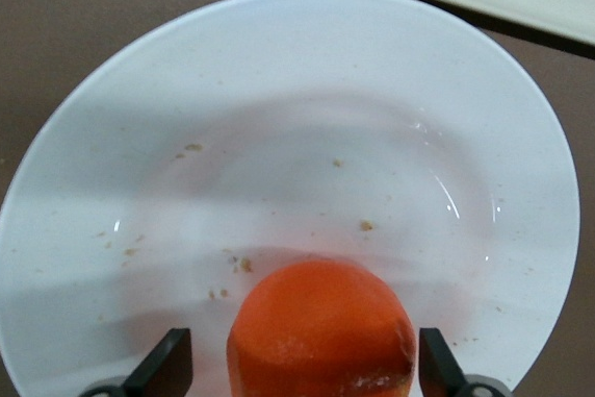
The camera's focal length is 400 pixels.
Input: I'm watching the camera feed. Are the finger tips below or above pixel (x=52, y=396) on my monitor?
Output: above
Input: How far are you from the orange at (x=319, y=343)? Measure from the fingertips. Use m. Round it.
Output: 0.03 metres
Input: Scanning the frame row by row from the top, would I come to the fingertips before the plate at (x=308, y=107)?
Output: no
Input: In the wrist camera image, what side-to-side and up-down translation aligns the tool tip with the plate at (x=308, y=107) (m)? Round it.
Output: right by 0.00 metres / up by 0.09 metres
